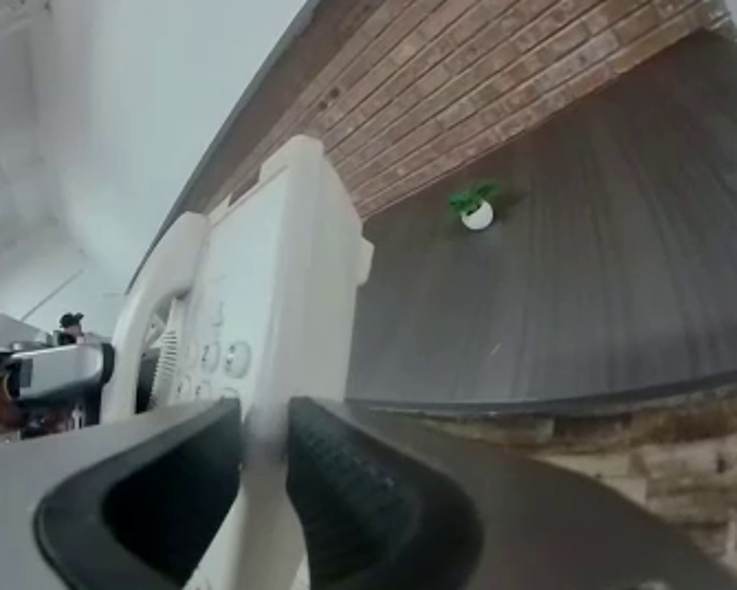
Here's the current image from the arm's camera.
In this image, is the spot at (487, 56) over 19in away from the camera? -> Yes.
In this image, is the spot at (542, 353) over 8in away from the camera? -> Yes.
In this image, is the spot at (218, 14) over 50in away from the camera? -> No.
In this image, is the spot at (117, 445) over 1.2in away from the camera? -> Yes.
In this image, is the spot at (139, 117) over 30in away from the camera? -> Yes.
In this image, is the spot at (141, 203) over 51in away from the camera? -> Yes.
